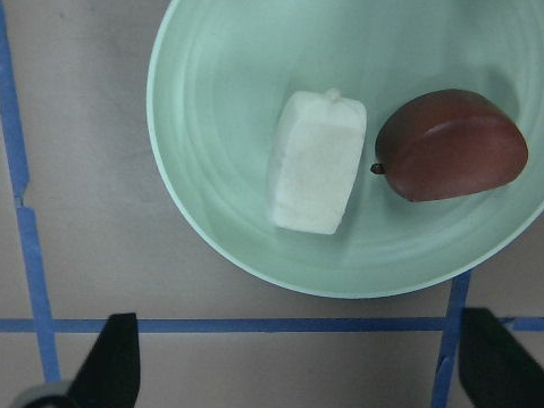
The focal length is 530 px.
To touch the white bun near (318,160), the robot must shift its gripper 1.4 cm right, 4.0 cm up and 6.7 cm forward.
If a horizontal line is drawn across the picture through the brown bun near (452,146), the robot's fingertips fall below it.
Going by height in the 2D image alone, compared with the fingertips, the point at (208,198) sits higher.
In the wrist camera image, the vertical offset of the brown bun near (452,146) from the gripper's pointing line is 4.6 cm up.
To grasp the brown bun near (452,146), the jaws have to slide right.
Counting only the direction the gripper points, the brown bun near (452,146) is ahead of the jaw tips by 7.3 cm.
